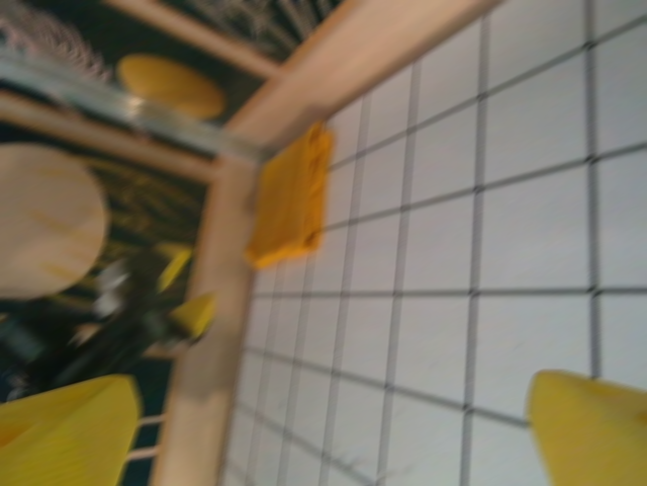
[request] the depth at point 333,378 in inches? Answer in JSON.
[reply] {"answer_in": 20.0}
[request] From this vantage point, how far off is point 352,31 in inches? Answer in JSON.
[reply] {"answer_in": 19.7}
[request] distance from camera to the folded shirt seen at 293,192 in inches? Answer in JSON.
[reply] {"answer_in": 25.9}
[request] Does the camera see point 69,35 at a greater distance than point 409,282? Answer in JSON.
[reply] {"answer": true}
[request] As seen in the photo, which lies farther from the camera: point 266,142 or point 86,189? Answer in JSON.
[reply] {"answer": "point 266,142"}
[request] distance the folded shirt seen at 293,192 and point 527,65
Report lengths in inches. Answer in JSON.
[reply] {"answer_in": 15.2}
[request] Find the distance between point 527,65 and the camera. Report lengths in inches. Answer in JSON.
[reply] {"answer_in": 14.4}
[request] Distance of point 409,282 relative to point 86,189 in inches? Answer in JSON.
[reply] {"answer_in": 23.5}
